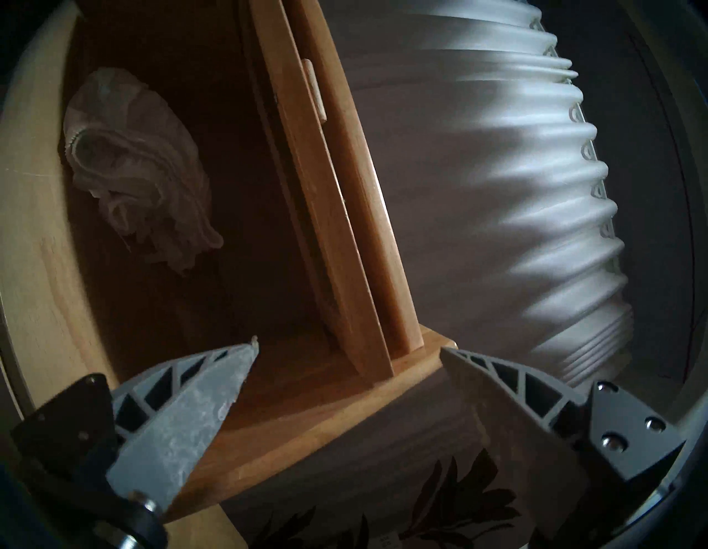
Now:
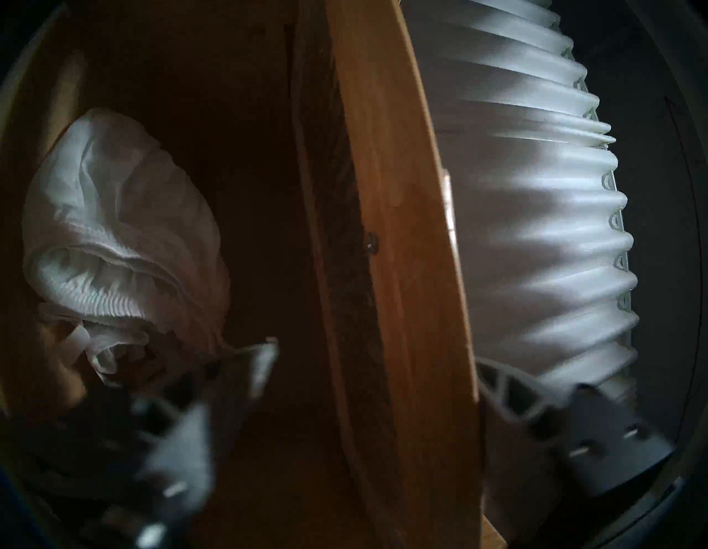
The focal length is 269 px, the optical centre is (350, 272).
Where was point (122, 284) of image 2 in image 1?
[132, 162]
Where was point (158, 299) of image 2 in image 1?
[157, 172]
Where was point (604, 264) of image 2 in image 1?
[581, 193]
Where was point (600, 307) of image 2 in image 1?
[582, 235]
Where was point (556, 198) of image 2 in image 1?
[524, 133]
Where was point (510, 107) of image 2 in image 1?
[469, 52]
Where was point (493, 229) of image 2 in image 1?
[465, 169]
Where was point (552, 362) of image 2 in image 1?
[541, 291]
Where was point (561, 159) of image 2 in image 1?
[524, 96]
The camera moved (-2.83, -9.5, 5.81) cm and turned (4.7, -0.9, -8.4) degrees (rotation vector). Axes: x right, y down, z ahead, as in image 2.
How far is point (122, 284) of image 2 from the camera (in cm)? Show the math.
Match in image 1: (132, 162)
Lens distortion: too large to triangulate
Estimated depth ≈ 12.2 cm
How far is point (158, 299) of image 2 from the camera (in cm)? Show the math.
Match in image 1: (157, 172)
Lens distortion: too large to triangulate
Estimated depth ≈ 13.6 cm
